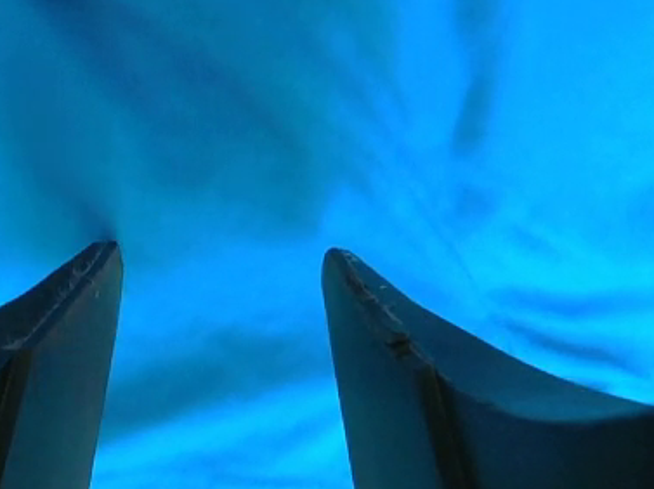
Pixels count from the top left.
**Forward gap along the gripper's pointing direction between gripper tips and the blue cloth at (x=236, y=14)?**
Around 2.7 centimetres forward.

